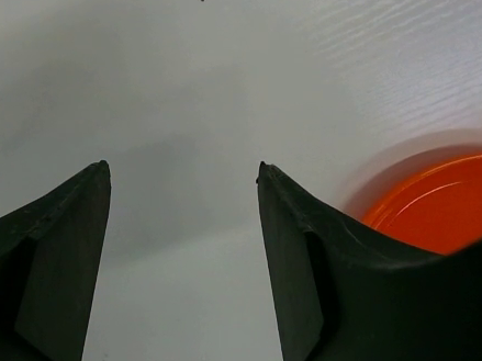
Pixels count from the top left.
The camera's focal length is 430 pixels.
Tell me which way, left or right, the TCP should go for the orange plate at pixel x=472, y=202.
I'm going with right.
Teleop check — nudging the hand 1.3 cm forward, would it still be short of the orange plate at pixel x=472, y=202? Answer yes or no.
Yes
